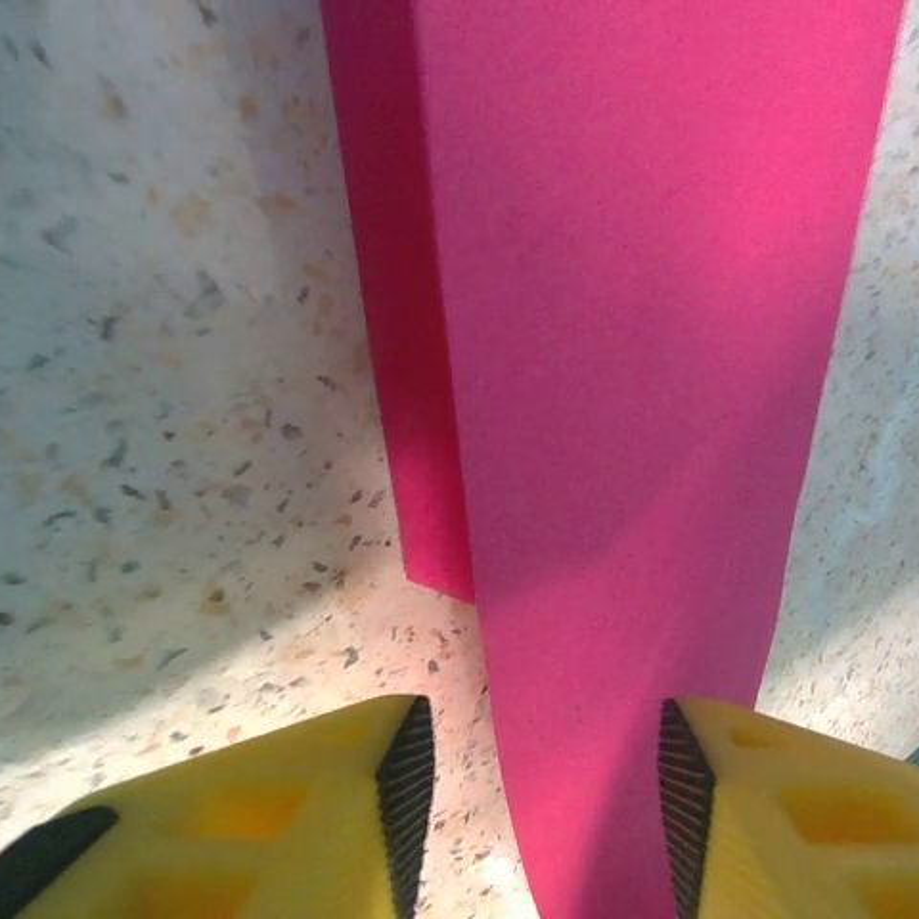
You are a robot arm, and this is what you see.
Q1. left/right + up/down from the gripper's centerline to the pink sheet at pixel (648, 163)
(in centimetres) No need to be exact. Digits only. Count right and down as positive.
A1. 1, -6

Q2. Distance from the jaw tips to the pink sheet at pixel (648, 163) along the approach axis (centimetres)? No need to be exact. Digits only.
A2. 4

